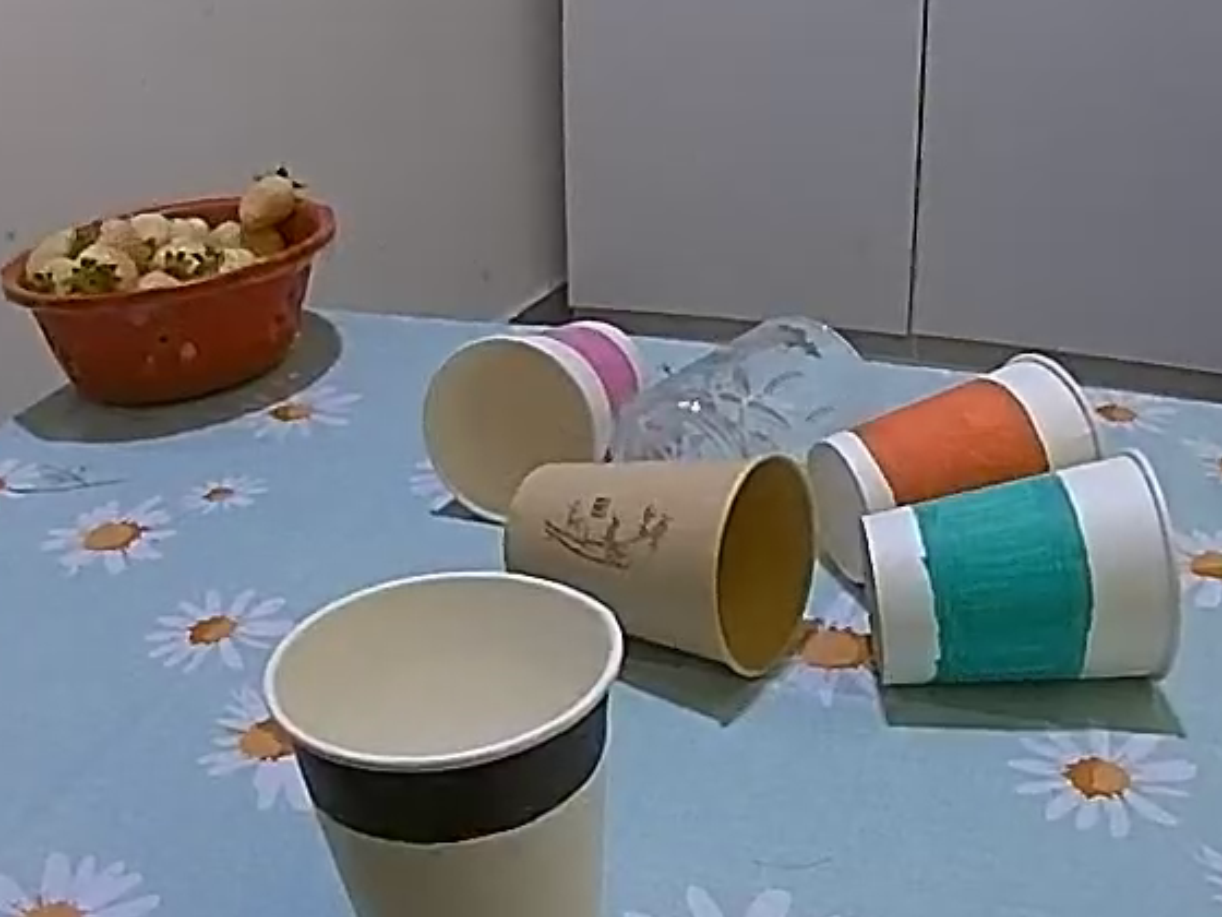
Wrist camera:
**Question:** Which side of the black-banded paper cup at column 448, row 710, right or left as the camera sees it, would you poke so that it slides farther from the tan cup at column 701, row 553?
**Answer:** right

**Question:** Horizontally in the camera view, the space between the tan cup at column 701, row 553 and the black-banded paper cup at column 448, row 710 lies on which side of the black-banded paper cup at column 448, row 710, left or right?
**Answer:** right

